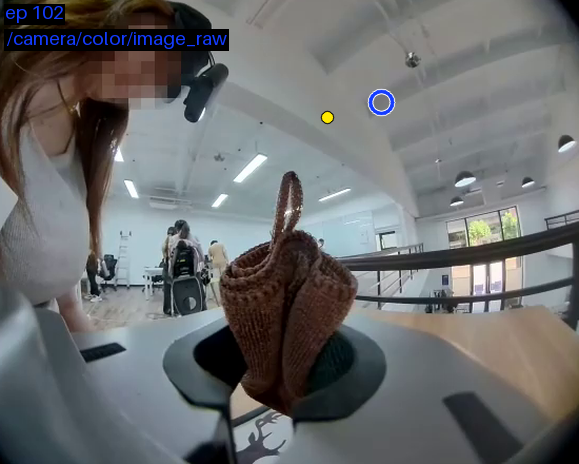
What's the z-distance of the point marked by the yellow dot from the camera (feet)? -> The camera is 4.9 feet from the point marked by the yellow dot.
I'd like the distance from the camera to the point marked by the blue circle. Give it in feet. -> It's roughly 7.6 feet from the lens.
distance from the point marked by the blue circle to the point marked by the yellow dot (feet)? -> The distance is about 6.7 feet.
